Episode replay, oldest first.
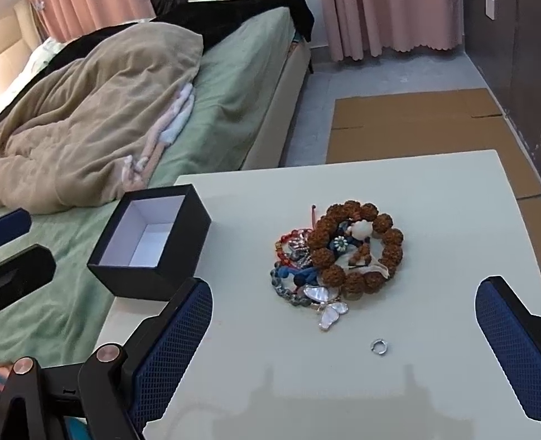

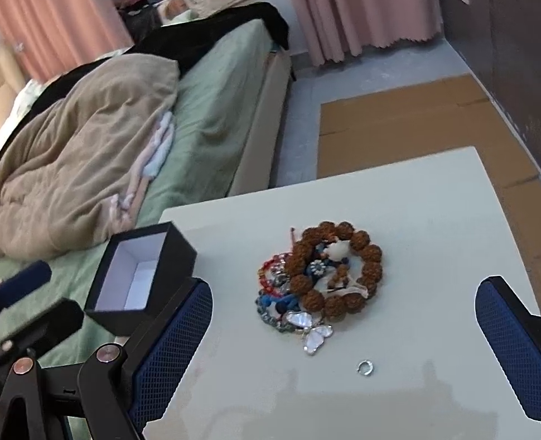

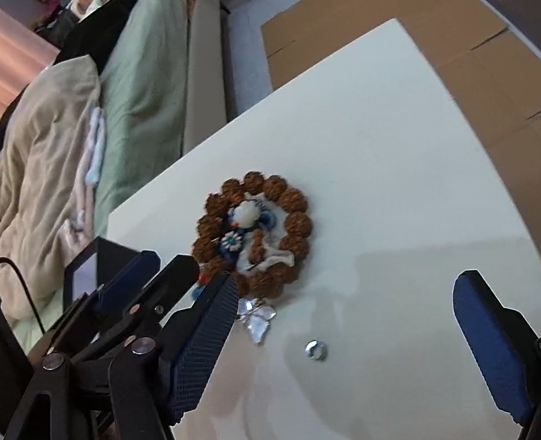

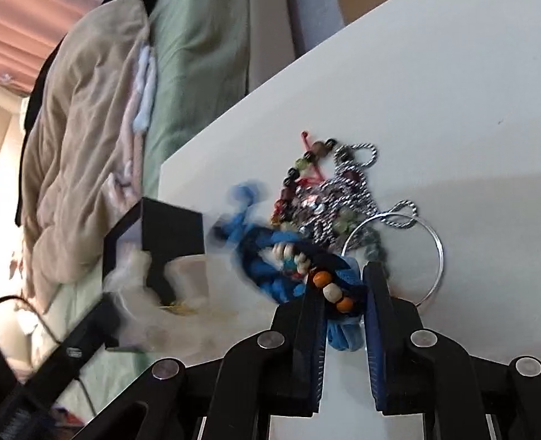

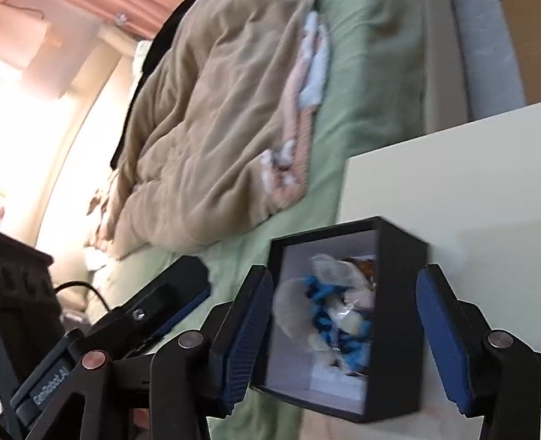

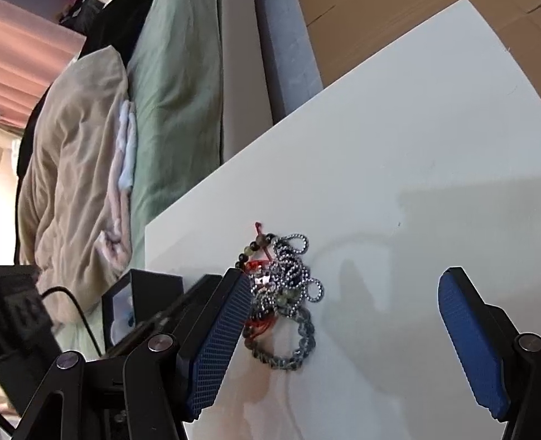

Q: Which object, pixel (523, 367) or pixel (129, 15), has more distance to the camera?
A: pixel (129, 15)
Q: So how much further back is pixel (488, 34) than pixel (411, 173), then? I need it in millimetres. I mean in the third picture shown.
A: 420
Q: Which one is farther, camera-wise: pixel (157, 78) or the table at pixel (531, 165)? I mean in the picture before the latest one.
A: pixel (157, 78)
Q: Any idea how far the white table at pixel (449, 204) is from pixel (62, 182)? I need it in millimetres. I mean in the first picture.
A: 562
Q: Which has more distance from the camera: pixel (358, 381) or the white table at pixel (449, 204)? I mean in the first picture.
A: white table at pixel (449, 204)
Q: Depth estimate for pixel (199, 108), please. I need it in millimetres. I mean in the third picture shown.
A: 840
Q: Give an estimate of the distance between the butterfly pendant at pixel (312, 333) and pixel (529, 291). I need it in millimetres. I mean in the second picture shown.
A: 187
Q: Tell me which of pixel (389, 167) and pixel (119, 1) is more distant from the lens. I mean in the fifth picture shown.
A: pixel (119, 1)
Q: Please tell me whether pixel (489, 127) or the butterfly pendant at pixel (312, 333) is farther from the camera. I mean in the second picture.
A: pixel (489, 127)
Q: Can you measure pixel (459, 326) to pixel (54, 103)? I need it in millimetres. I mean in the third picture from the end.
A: 837
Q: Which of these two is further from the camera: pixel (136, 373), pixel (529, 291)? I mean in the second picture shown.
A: pixel (529, 291)
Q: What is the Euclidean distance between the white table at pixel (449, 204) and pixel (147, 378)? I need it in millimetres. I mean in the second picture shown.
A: 319
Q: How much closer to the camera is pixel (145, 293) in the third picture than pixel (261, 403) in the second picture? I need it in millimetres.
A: 88
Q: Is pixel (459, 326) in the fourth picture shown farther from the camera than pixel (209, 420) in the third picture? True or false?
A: false
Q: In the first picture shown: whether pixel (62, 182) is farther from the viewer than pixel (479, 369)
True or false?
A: true
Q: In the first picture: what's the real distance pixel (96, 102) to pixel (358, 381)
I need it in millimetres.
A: 721
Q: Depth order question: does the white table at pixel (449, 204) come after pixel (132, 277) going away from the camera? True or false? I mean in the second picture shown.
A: false
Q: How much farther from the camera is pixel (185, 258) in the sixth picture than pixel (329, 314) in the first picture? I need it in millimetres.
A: 74
